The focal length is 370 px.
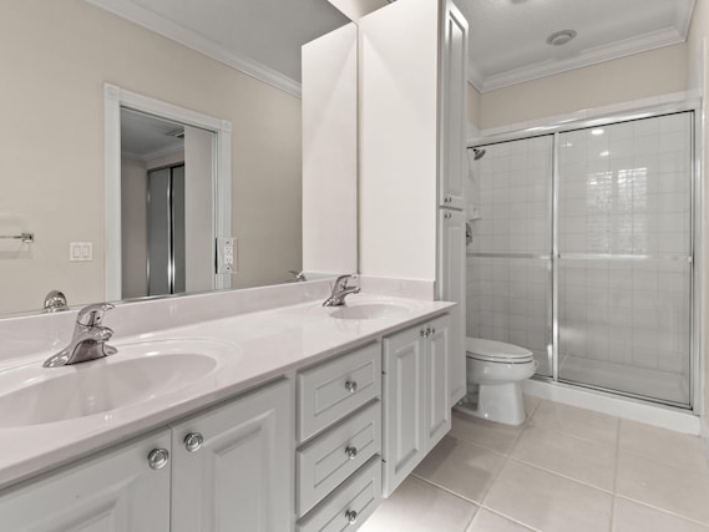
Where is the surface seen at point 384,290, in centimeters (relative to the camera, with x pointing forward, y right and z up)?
(188, 15, -13)

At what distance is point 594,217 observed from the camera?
272cm

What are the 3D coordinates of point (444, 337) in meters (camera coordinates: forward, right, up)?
(1.62, 0.39, -0.31)

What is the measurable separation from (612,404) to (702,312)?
0.72 m

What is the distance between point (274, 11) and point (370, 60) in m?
0.55

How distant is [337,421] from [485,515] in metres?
0.92

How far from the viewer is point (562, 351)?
2.71 meters

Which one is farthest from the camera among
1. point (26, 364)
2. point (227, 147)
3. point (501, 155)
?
point (501, 155)

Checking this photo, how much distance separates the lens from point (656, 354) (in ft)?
8.35

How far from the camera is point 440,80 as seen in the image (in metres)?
1.70

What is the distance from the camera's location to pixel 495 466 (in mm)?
1795

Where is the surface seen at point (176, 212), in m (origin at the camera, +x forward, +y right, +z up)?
(1.14, -0.56, 0.17)

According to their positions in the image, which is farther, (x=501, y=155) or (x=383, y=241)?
(x=501, y=155)

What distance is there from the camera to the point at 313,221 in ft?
5.68

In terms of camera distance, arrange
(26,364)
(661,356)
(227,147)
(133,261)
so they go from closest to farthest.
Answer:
1. (26,364)
2. (133,261)
3. (227,147)
4. (661,356)

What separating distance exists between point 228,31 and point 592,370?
9.77ft

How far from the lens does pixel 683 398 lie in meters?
2.23

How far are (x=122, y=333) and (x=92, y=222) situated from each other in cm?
31

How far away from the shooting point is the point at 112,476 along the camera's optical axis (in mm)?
544

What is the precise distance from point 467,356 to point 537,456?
590mm

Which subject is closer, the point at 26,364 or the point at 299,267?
the point at 26,364

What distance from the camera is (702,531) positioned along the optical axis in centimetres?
140
